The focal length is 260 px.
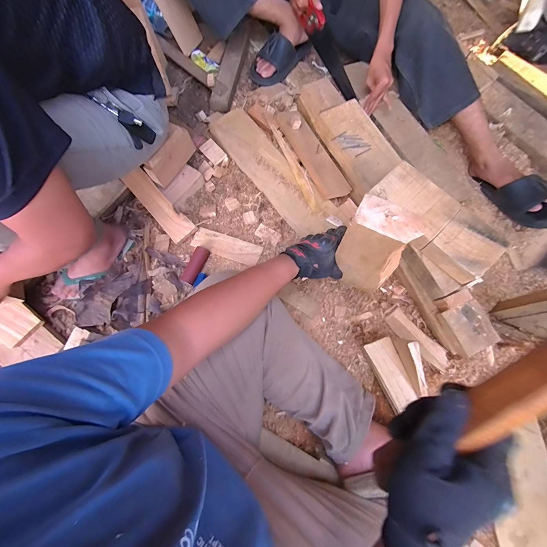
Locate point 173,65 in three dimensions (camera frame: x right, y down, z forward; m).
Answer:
(-0.336, -0.697, 0.886)

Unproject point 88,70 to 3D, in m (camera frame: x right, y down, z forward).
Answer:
(-0.297, -0.325, 0.424)

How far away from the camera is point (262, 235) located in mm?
733

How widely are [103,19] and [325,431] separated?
0.823 meters

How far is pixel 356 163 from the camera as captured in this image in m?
0.688

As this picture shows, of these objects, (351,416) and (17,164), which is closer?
(17,164)

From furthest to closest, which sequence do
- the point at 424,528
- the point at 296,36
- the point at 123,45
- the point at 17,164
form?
the point at 296,36
the point at 123,45
the point at 17,164
the point at 424,528

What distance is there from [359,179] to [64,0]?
618 mm

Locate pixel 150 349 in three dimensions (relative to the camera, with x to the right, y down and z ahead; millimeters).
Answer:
(-150, 93, 324)

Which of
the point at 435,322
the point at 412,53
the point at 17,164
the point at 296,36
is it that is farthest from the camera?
the point at 296,36

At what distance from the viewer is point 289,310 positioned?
26.52 inches

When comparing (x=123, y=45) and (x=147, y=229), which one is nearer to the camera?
(x=123, y=45)

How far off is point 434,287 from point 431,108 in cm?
54.4

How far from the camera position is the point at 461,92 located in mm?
719

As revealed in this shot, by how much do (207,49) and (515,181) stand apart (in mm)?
1021

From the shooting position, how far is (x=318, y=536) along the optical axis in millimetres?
415

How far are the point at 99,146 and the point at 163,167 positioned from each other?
25.7cm

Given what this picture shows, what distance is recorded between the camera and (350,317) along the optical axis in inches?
26.03

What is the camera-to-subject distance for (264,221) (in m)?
0.740

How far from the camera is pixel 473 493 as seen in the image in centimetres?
21.0

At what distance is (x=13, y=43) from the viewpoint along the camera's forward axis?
34.0 centimetres

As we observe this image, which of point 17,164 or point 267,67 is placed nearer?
point 17,164

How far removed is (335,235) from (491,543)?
0.780m
